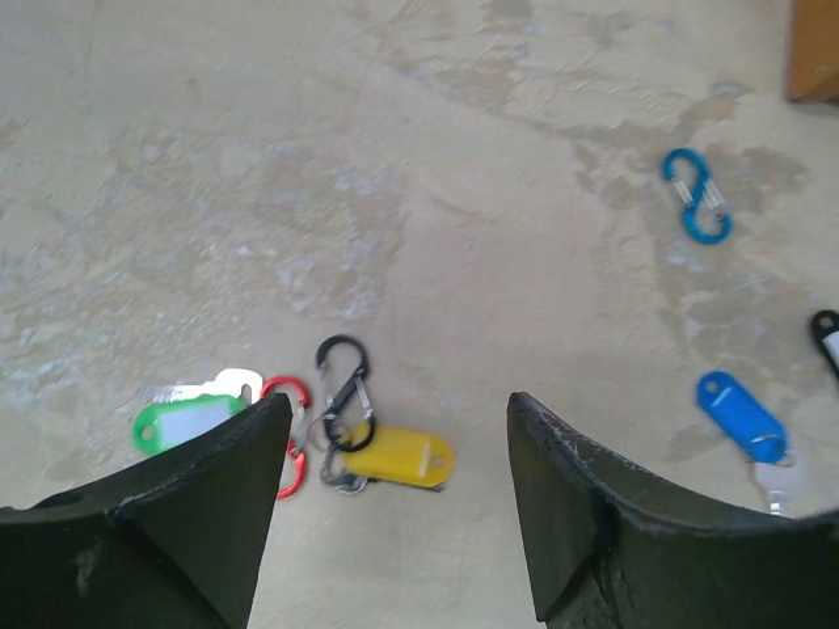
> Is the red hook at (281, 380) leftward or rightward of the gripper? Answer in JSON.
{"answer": "left"}
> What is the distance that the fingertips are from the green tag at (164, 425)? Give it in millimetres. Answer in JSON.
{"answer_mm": 124}
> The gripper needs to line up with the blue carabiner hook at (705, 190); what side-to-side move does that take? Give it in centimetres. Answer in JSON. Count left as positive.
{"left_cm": -15.2}
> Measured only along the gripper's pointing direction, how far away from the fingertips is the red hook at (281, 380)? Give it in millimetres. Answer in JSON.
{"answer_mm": 48}
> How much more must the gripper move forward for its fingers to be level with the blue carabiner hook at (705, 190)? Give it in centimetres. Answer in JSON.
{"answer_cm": 14.0}
